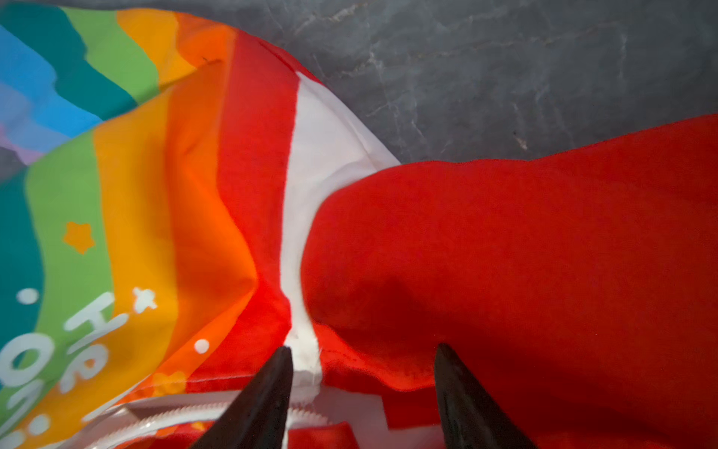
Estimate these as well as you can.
What's the depth to the white zipper @ (184, 415), in centimeters? No need to be exact.
14 centimeters
Point (140, 35) or point (123, 340): which one is farther away from the camera?
Point (140, 35)
Tell me the distance from the camera to point (379, 40). (in centimeters) No need to be exact.
12 centimeters
how far apart point (379, 40) and the white zipper @ (184, 415)
(in centimeters) No need to be exact.
21 centimeters
Camera-to-point (374, 400) range, in centimeters? No need to be exact.
11 centimeters
Tell me the distance from the viewpoint to point (394, 14). (in centimeters) No need to be exact.
12 centimeters
Would you say point (334, 359) sits under 9 centimeters away from the camera?
No
Camera distance of point (266, 246), in centimeters? No need to be exact.
11 centimeters
